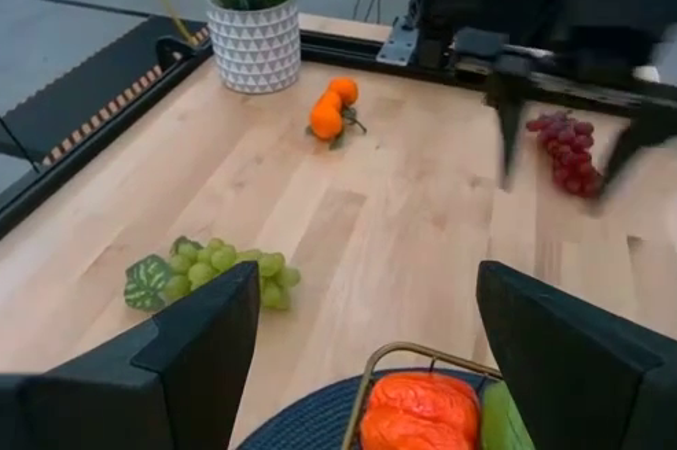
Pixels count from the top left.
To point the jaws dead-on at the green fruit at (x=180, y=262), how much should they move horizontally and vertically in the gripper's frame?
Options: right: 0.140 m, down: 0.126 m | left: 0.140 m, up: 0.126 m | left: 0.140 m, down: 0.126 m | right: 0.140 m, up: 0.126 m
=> left: 0.140 m, down: 0.126 m
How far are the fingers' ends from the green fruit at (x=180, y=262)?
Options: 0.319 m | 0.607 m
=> 0.319 m
